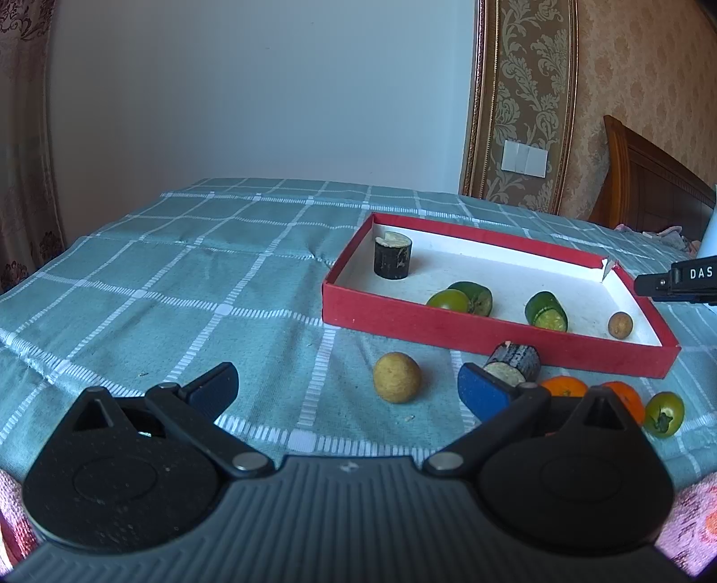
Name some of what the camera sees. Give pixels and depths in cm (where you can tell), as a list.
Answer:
- green tomato (664, 413)
- red box (448, 330): 21.7 cm
- tan round fruit (397, 377): 17.2 cm

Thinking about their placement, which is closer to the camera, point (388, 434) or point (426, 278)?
point (388, 434)

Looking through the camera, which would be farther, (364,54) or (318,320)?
(364,54)

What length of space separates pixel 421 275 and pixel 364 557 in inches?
11.70

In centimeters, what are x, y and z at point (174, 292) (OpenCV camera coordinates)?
(-15.4, 0.7, 26.7)

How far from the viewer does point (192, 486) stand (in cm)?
4.8

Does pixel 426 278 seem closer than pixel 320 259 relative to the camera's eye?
Yes

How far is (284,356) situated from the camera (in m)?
0.21

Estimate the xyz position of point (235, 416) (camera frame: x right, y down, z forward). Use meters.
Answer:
(-0.061, 0.071, 0.162)

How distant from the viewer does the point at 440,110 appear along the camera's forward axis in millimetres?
798

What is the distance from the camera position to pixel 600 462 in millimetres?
48

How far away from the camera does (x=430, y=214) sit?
51.4 cm

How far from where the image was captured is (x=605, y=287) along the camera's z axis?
1.078ft

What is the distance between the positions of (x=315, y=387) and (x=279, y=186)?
516 millimetres

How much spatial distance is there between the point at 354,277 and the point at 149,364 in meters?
0.19

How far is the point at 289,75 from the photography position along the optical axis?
0.73 metres

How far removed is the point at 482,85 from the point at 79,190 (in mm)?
1191

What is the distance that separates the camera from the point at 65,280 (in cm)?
26.5
